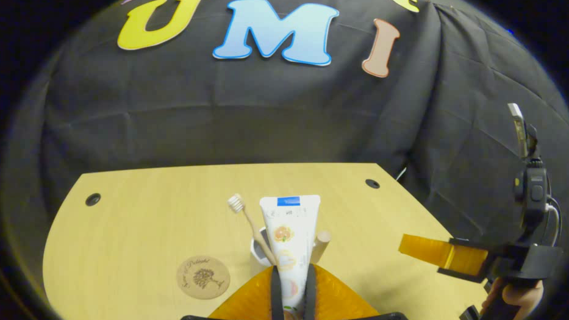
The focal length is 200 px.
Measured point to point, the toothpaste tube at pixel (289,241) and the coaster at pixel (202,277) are 10.8 inches apart.
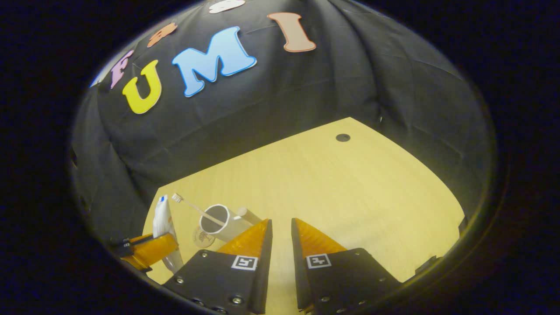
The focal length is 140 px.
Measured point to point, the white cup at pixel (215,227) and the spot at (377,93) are 33.7 inches apart.
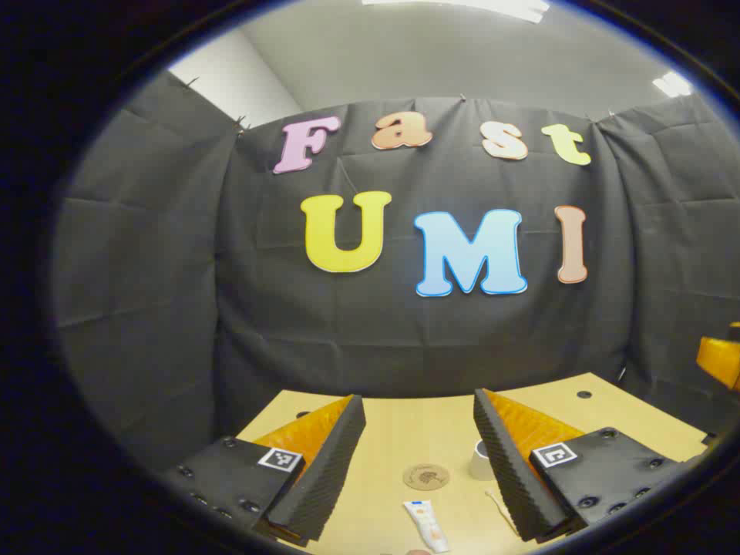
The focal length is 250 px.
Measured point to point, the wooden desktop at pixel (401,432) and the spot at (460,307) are 19.1 inches apart.
